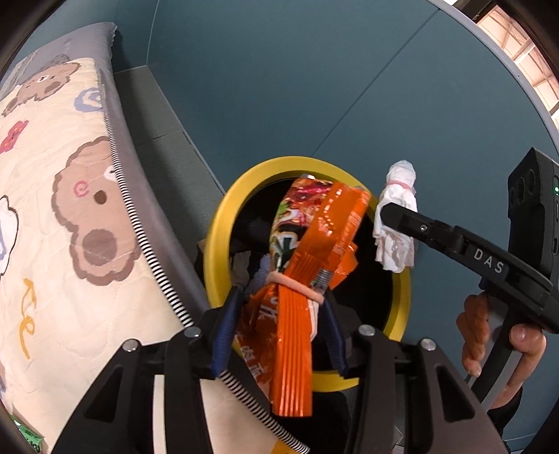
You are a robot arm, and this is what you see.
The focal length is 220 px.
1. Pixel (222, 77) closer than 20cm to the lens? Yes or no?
no
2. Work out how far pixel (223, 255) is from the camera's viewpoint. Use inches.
~6.7in
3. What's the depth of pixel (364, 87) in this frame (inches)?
~11.0in
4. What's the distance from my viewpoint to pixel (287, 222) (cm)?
~12.0cm
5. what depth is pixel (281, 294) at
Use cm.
~9.8cm
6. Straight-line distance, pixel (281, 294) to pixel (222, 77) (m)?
~0.694m
